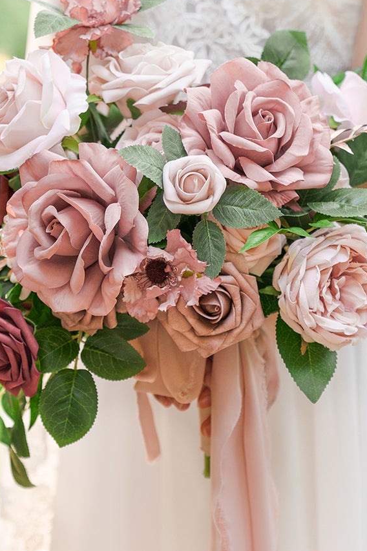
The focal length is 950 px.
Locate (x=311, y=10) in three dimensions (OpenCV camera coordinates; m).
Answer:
(0.19, -0.39, 1.38)

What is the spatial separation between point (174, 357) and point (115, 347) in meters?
0.09

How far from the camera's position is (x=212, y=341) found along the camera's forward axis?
100 centimetres

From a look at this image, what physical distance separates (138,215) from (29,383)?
0.21 m

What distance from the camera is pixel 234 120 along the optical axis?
3.20ft

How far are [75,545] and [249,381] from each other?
1.57 ft

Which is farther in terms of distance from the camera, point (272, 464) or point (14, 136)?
point (272, 464)

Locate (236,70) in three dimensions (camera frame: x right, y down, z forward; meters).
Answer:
(0.06, -0.22, 1.00)

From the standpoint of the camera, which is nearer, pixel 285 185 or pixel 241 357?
pixel 285 185

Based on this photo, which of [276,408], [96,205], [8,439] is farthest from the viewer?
[276,408]

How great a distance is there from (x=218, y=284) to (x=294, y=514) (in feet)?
1.55

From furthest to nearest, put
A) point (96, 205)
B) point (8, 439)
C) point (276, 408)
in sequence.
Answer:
point (276, 408) > point (8, 439) > point (96, 205)

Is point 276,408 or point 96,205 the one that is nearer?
point 96,205

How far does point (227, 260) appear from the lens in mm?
1002

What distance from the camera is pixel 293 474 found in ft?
4.32

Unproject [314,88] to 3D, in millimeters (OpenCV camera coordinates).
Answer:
(156, -222, 1119)

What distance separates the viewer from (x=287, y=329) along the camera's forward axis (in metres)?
1.01

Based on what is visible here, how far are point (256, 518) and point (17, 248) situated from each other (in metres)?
0.45

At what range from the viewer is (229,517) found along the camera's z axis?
1126 millimetres

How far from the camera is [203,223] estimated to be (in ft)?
3.16

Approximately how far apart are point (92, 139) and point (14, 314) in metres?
0.26

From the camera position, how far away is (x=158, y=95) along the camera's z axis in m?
1.03

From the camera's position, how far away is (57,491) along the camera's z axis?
147 cm
